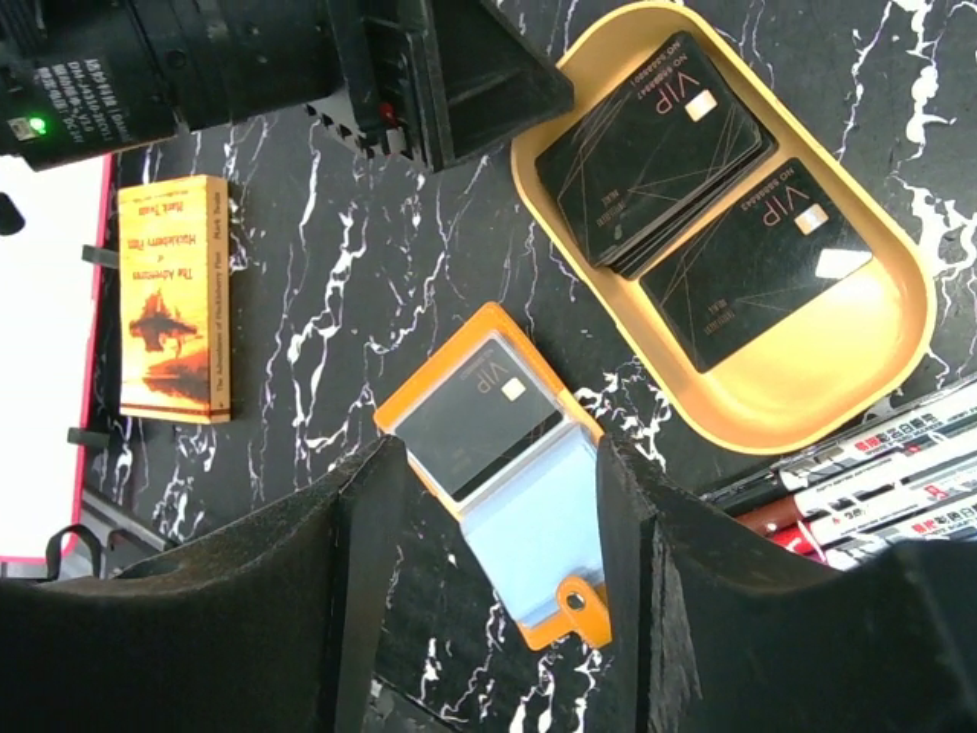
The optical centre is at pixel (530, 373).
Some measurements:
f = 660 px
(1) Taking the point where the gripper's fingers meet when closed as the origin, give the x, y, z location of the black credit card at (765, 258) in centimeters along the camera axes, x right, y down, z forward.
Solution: (10.7, -6.6, 13.1)
